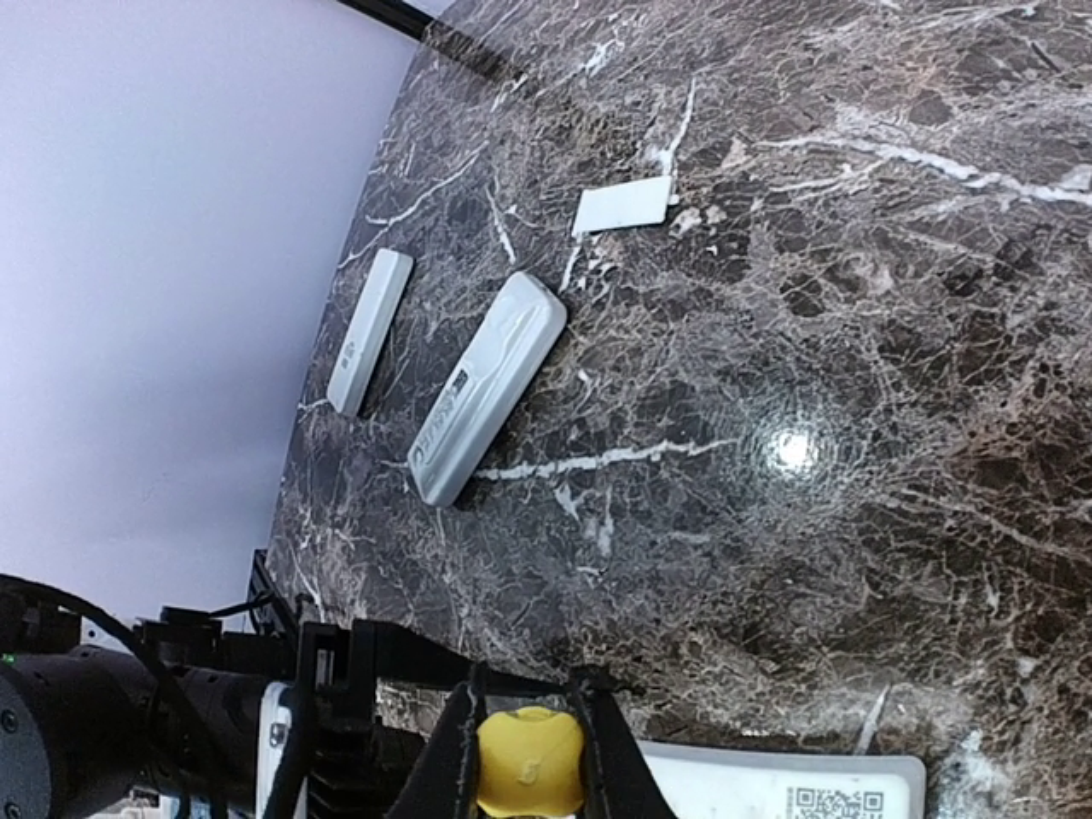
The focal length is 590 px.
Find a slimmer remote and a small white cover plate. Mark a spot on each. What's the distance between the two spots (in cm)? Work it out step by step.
Slimmer remote: pixel (371, 328), depth ~ 44.4 cm
Small white cover plate: pixel (623, 203), depth ~ 26.0 cm
Offset in the image plane ~ 17.1 cm
Depth offset = 44.4 - 26.0 = 18.4 cm
Straight-line distance = sqrt(offset in the image plane**2 + depth offset**2) = sqrt(17.1**2 + 18.4**2) = 25.1 cm
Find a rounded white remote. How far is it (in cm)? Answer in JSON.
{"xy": [487, 391], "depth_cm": 28.9}
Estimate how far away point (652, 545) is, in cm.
21.0
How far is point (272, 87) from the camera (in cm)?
58.3
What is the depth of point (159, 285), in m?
0.541
